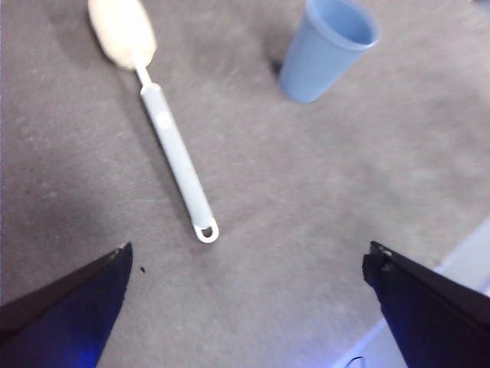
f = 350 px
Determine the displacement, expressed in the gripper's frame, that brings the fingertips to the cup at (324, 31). right 7.3 cm, up 9.3 cm, forward 26.2 cm
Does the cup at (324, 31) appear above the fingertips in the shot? yep
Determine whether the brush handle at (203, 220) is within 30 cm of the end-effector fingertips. yep
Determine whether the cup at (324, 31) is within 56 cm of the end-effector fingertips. yep
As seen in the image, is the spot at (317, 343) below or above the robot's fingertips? below
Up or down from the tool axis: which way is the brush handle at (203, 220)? down
